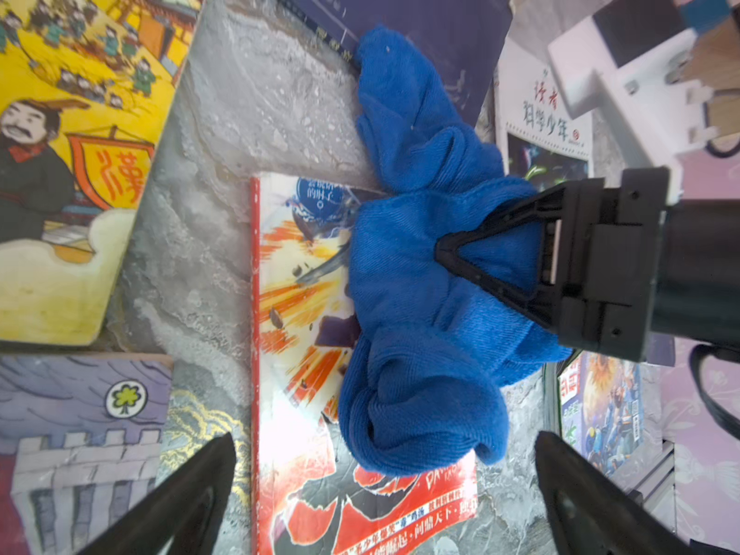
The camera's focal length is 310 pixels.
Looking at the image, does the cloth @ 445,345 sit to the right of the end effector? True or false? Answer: True
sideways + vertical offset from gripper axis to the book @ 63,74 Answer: The offset is 4.6in left and 3.8in up.
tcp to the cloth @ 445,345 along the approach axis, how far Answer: 2.3in forward.
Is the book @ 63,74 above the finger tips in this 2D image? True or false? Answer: True.
